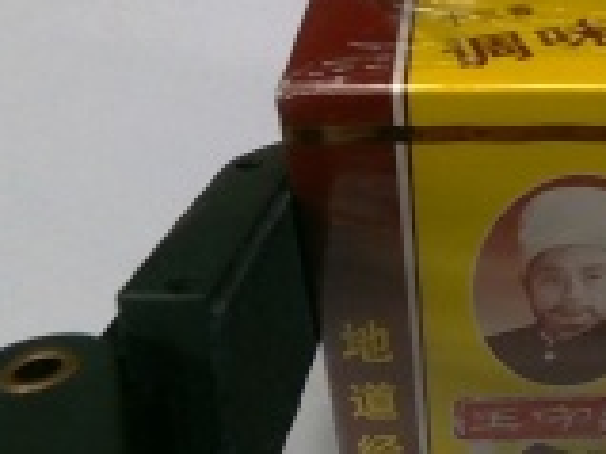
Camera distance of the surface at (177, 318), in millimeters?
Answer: Approximately 69mm.
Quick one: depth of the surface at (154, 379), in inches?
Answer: Approximately 2.8in.
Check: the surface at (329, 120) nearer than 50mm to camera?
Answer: No.
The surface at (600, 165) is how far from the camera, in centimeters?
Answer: Approximately 7.6cm.
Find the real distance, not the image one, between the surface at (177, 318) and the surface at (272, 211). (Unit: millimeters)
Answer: Approximately 17mm.
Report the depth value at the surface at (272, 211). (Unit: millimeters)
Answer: Approximately 82mm.
